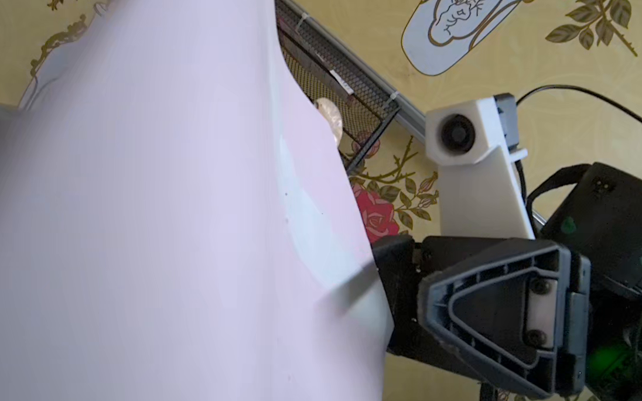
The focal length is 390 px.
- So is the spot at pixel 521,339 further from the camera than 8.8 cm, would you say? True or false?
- true
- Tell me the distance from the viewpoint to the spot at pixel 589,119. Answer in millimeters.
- 674 mm
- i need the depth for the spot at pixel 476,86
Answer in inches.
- 27.5 in
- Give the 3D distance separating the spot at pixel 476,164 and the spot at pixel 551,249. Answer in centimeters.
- 5.2 cm
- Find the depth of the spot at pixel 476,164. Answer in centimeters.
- 21.4 cm
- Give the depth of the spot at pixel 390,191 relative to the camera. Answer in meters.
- 0.720 m
